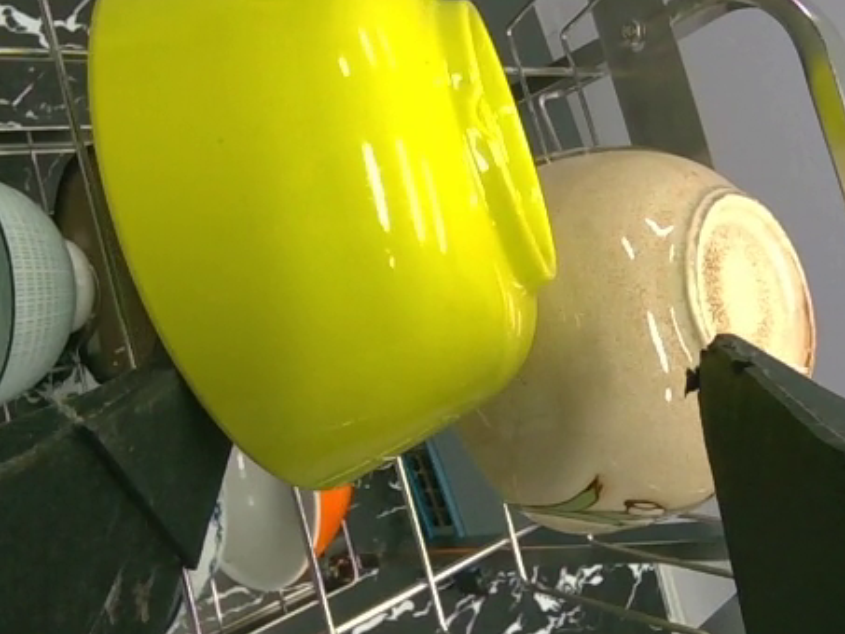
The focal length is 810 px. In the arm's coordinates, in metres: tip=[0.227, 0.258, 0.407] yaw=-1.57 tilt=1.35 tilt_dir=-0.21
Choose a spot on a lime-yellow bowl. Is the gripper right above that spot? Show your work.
Lime-yellow bowl: pixel (329, 206)
Going straight down, the gripper lands at: (466, 348)
Gap right in the image ≈ -0.042 m
Gap up in the image ≈ 0.009 m
Image right, in the arm's axes = (cos(yaw), sin(yaw)) = (cos(-1.57), sin(-1.57)) = (0.001, -1.000)
Image up, in the arm's axes = (-sin(yaw), cos(yaw)) = (1.000, 0.001)
Move = gap right · image right + gap up · image up = -0.042 · (0.001, -1.000) + 0.009 · (1.000, 0.001) = (0.009, 0.042) m
New position = tip + move = (0.227, 0.258) + (0.009, 0.042) = (0.236, 0.300) m
Distance to move = √(0.009² + 0.042²) = 0.043 m
Lined up (within 0.02 m)? 0.043 ≥ 0.02, so no
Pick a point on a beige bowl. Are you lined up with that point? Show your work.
Beige bowl: pixel (679, 273)
Going straight down, the gripper lands at: (466, 348)
Gap right in the image ≈ 0.061 m
Gap up in the image ≈ 0.028 m
Image right, in the arm's axes = (cos(yaw), sin(yaw)) = (cos(-1.57), sin(-1.57)) = (0.001, -1.000)
Image up, in the arm's axes = (-sin(yaw), cos(yaw)) = (1.000, 0.001)
Move = gap right · image right + gap up · image up = 0.061 · (0.001, -1.000) + 0.028 · (1.000, 0.001) = (0.028, -0.061) m
New position = tip + move = (0.227, 0.258) + (0.028, -0.061) = (0.255, 0.197) m
Distance to move = √(0.028² + (-0.061)²) = 0.067 m
Lined up (within 0.02 m)? 0.067 ≥ 0.02, so no
